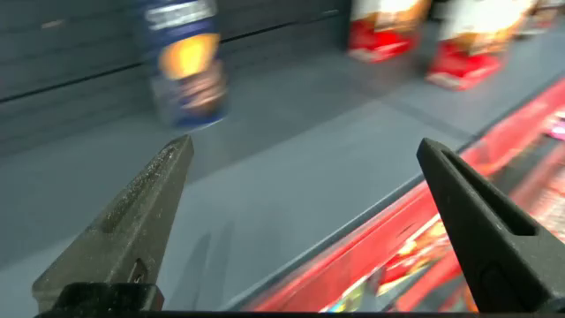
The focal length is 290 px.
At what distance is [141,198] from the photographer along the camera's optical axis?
8.9cm

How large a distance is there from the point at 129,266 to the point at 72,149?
297 mm

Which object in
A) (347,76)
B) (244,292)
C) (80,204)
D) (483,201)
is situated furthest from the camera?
(347,76)

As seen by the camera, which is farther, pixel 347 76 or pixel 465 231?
pixel 347 76

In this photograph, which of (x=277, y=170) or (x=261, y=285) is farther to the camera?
(x=277, y=170)

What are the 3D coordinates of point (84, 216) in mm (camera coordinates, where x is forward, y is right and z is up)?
(238, -165, -45)

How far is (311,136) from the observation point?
0.309m

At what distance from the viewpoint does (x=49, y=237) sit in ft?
0.736

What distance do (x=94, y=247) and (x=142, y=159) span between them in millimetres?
239

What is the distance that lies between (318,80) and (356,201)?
223 millimetres

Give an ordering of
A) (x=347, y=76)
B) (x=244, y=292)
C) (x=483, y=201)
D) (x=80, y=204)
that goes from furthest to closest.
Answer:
(x=347, y=76) → (x=80, y=204) → (x=244, y=292) → (x=483, y=201)

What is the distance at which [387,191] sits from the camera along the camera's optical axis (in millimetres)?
247

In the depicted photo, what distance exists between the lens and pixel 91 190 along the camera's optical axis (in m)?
0.261

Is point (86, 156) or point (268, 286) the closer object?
point (268, 286)

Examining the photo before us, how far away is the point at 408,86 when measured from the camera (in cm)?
39.3

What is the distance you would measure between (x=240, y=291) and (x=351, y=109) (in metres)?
0.247

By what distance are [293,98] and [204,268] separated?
0.242 metres

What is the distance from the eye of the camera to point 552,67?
42.9 centimetres

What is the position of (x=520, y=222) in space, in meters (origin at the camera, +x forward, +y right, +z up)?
(0.081, 0.067, -0.017)

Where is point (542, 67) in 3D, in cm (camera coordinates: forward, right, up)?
(42.9, 39.0, 14.3)

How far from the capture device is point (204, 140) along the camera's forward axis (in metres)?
0.312

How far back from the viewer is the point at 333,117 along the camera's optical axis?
33.6 centimetres
